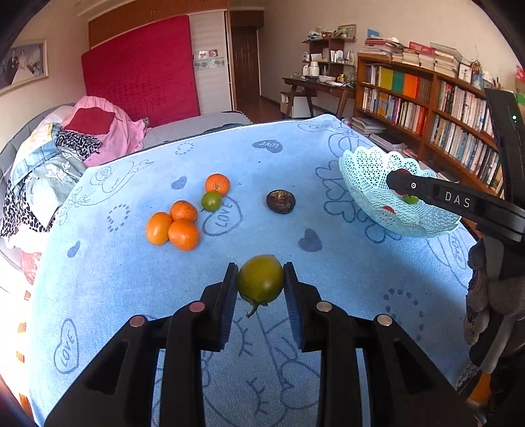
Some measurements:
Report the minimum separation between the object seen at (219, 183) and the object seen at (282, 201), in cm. 6.1
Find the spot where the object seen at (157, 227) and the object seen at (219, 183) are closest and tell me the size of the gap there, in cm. 7.4
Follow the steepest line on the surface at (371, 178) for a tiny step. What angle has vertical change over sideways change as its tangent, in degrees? 33
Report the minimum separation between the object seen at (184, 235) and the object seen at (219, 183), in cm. 7.4
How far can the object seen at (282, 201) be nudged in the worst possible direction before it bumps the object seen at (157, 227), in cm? 13.3
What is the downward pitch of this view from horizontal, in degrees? 45
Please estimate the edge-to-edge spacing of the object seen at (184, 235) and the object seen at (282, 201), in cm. 10.3
